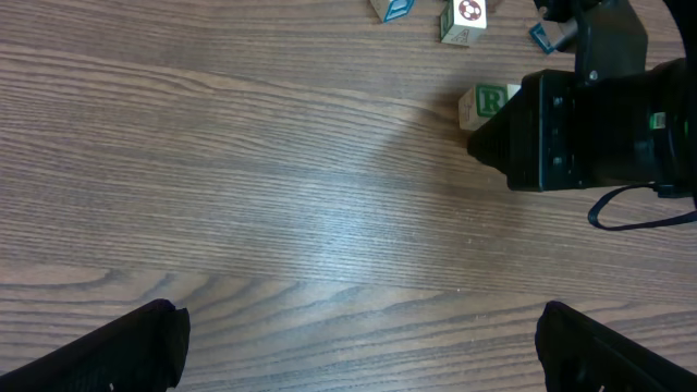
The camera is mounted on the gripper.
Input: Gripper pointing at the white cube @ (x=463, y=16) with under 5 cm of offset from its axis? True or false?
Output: false
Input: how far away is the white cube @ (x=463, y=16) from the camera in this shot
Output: 30.6 cm
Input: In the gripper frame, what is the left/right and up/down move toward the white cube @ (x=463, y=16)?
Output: right: 9.9 cm and up: 7.8 cm
